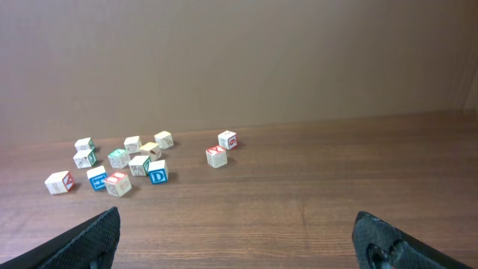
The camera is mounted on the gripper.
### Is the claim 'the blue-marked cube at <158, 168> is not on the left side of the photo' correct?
no

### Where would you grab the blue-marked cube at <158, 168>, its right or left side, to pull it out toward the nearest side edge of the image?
left

